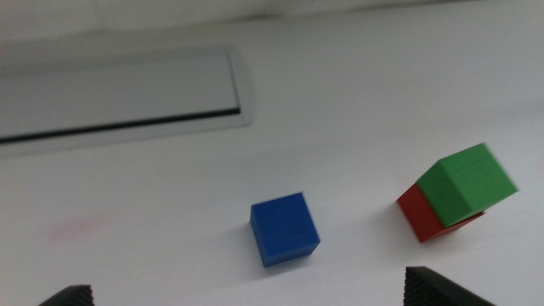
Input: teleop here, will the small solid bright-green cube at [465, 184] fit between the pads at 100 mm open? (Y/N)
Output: Y
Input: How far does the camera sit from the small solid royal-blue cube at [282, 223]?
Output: About 331 mm
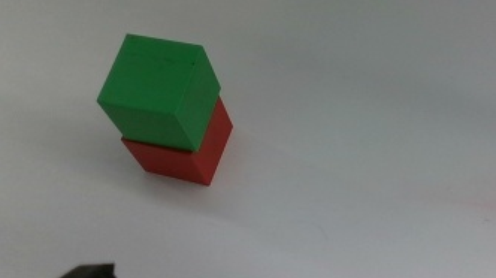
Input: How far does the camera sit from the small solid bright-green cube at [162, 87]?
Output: About 399 mm
